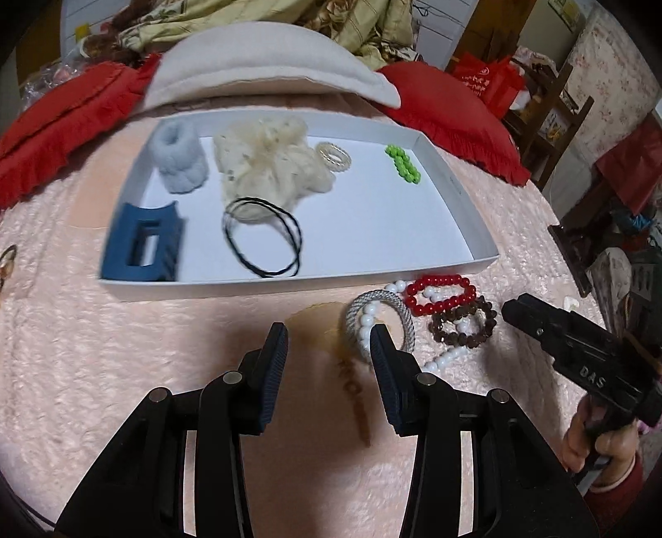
Q: Estimate how far from the lens the surface at (317, 411) is. Use a full sentence.
A: Along the camera's viewing axis, the surface at (317, 411) is 14.2cm out.
Q: Point to a white cushion.
A: (265, 70)
Q: Based on this photo, what's the distance between the surface at (464, 271) and the surface at (451, 216)? Use a full sentence.
A: Between the surface at (464, 271) and the surface at (451, 216), the distance is 8.6cm.
Q: Is the white tray at (464, 215) more distant from the camera than 15cm? Write 1 for yes and 0 for no.
A: 1
Q: Can the camera see the light blue scrunchie right now? Write 1 for yes and 0 for no.
A: 1
Q: Estimate the distance between the camera and the cream scrunchie. Use a full sentence.
A: The distance between the lens and the cream scrunchie is 19.3cm.
